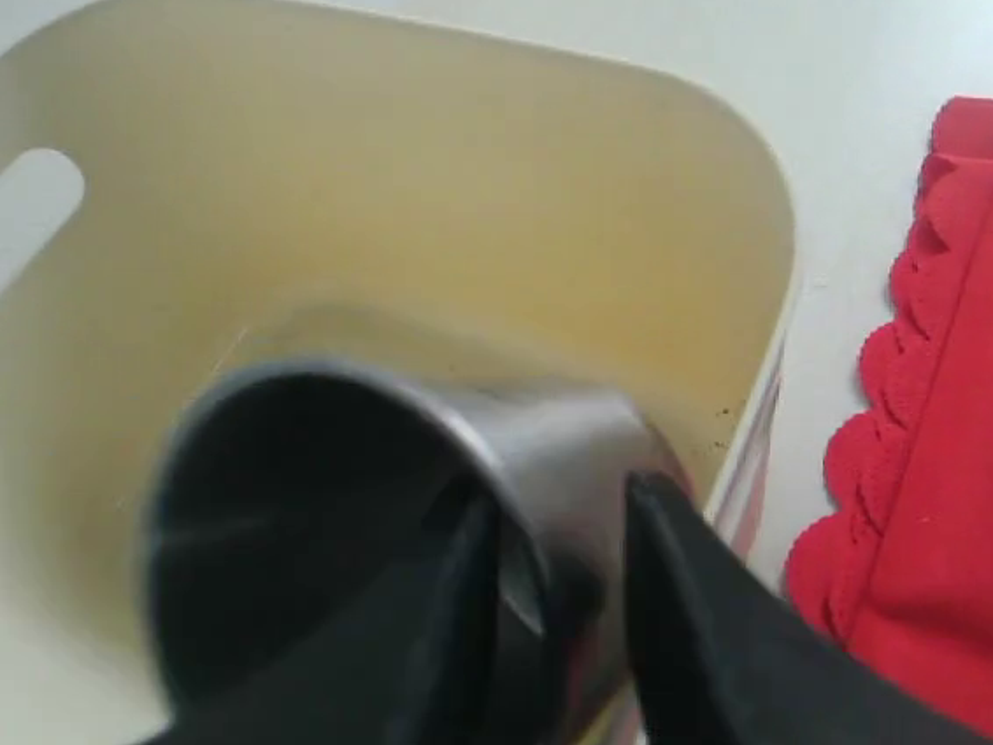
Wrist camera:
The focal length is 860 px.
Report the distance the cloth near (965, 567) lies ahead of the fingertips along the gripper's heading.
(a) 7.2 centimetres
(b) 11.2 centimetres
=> (b)
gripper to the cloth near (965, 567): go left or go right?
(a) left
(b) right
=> (b)
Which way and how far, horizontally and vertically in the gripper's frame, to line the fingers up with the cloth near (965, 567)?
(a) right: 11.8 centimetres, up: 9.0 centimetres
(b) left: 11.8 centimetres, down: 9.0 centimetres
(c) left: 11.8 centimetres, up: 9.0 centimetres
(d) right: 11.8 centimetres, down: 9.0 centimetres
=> (d)
